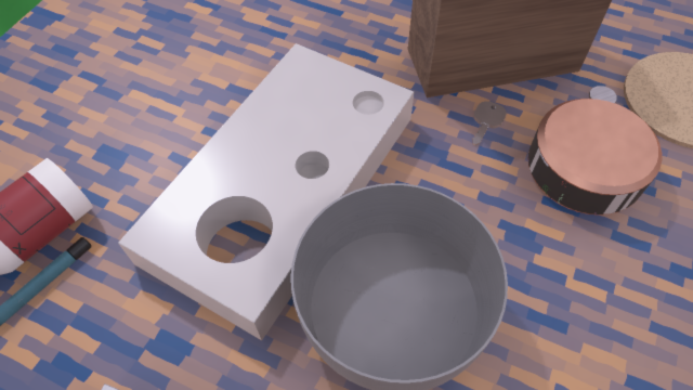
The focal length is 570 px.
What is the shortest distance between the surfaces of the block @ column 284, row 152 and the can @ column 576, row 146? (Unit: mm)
94

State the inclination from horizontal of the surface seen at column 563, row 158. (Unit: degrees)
1

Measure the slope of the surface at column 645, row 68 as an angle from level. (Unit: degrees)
0

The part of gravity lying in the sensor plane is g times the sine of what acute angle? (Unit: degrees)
33

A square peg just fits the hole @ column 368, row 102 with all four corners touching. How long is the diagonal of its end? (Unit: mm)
24

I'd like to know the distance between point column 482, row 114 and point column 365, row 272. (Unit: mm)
169

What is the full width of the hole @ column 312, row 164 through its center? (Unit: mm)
24

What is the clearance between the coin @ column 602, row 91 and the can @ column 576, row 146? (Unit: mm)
25

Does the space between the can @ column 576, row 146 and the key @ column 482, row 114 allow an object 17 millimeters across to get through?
yes

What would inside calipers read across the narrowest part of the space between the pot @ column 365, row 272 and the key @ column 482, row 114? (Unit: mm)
93

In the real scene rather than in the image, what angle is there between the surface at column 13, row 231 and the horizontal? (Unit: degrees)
48

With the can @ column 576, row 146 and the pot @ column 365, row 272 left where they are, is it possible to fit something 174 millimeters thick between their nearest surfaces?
no

